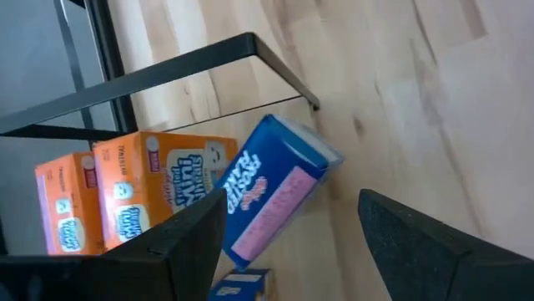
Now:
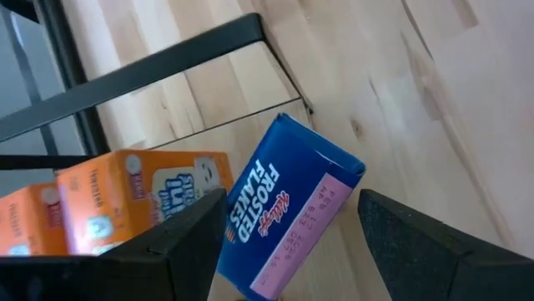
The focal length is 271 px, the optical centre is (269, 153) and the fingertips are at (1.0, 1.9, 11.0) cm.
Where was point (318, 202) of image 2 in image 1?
[288, 188]
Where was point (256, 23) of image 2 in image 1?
[251, 41]
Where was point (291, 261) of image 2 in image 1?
[265, 231]
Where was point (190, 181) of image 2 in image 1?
[200, 161]
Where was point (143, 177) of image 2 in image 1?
[159, 155]
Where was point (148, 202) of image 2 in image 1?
[162, 175]
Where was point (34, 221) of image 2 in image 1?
[75, 182]
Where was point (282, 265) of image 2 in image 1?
[257, 234]
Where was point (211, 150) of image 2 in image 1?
[221, 135]
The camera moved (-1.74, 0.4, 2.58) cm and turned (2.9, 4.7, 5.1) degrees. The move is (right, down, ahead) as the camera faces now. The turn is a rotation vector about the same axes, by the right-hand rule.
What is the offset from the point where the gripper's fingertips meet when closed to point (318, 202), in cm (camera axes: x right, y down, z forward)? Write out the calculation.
In image 1: (288, 188)
Lens distortion: small
Corrected for the turn = (288, 188) rotated by (-2.9, -4.7, -5.1) degrees = (269, 201)
Parallax in x = 269 - 318 = -49 px
Pixels from centre = 269 - 269 = 0 px
Depth = (focal length · move right - pixels from centre · move ahead) / parallax = (271 · (-1.74) - 0 · 2.58) / (-49) = (-471.54 - 0) / (-49) = -471.54 / (-49) = 9.6 cm
Right of the camera = (x - centre x) · depth / focal length = (318 - 269) · 9.6 / 271 = 1.7 cm
Down from the camera = (y - centre y) · depth / focal length = (202 - 153) · 9.6 / 271 = 1.7 cm
Offset = (right, down, depth) - fingertips = (1.7, 1.7, 9.6) - (1.0, 1.9, 11.0) = (0.7, -0.2, -1.4) cm
Between the fingers? yes
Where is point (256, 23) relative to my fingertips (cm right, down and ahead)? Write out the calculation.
In image 1: (251, 41)
Lens distortion: small
Corrected for the turn = (251, 41) rotated by (-2.9, -4.7, -5.1) degrees = (220, 59)
Parallax in x = 220 - 256 = -36 px
Pixels from centre = 220 - 269 = -49 px
Depth = (focal length · move right - pixels from centre · move ahead) / parallax = (271 · (-1.74) - (-49) · 2.58) / (-36) = (-471.54 - (-126.42)) / (-36) = -345.12 / (-36) = 9.6 cm
Right of the camera = (x - centre x) · depth / focal length = (256 - 269) · 9.6 / 271 = -0.5 cm
Down from the camera = (y - centre y) · depth / focal length = (23 - 153) · 9.6 / 271 = -4.6 cm
Offset = (right, down, depth) - fingertips = (-0.5, -4.6, 9.6) - (1.0, 1.9, 11.0) = (-1.5, -6.5, -1.4) cm
Between the fingers? no
